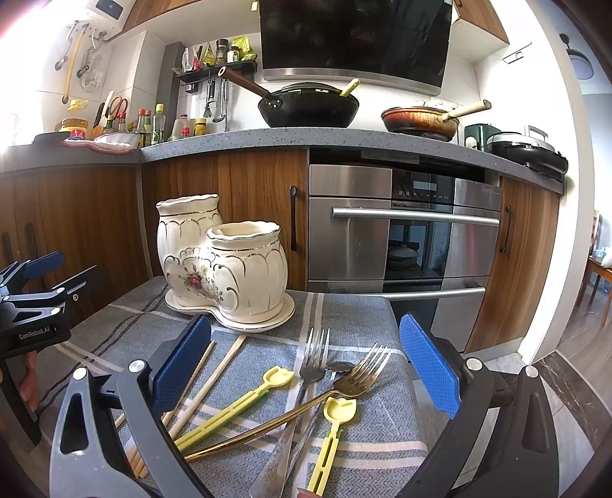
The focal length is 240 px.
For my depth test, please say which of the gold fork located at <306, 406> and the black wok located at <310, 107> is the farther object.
the black wok
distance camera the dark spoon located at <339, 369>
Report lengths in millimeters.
about 203 millimeters
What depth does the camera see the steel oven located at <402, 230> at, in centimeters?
about 56.0 centimeters
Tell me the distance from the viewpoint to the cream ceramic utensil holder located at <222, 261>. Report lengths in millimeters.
about 221 millimeters
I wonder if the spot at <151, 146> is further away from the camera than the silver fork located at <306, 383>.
yes
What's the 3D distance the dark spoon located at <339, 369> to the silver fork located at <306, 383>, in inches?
about 1.4 inches
